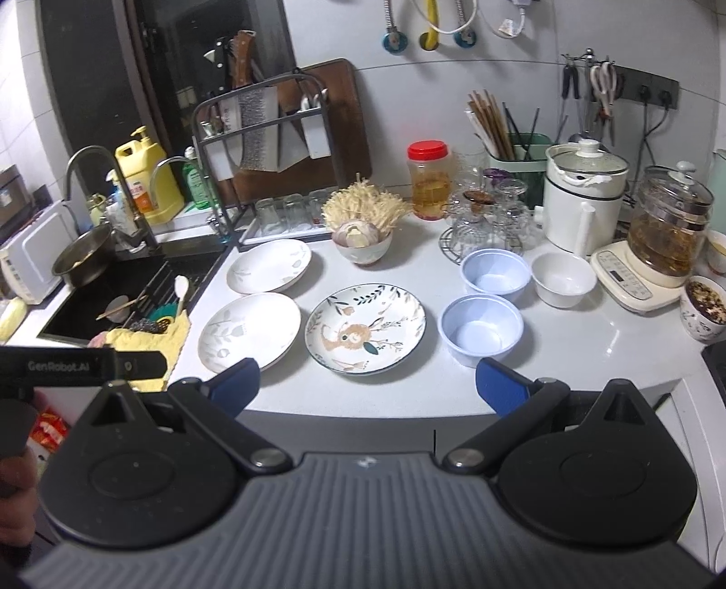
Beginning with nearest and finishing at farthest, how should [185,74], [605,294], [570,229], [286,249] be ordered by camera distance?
[605,294]
[570,229]
[286,249]
[185,74]

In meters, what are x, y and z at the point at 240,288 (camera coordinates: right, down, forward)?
(-0.255, 0.015, 0.637)

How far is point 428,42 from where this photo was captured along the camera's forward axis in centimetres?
58.4

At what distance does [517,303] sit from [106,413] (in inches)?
21.33

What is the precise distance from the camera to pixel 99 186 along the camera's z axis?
3.305 feet

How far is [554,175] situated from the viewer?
533 mm

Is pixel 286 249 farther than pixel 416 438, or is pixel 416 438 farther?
pixel 286 249

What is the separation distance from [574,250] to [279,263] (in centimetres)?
59.2

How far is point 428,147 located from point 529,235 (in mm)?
289

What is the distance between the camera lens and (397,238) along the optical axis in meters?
0.716

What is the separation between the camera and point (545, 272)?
530 mm

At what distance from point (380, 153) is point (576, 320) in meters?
0.573

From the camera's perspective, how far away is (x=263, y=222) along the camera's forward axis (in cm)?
80.8

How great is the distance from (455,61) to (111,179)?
1.154m

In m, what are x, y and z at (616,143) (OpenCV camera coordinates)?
(0.647, -0.360, 0.643)

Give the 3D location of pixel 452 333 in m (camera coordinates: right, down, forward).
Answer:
(0.123, 0.077, 0.475)

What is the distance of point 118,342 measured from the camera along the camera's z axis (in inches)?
21.86

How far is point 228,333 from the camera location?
54.5 centimetres

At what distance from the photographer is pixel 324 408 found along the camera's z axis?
41.7 cm

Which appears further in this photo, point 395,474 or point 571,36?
point 571,36

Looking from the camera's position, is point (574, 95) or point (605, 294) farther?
point (574, 95)

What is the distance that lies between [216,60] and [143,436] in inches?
27.28

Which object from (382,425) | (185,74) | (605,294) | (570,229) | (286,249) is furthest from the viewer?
(185,74)
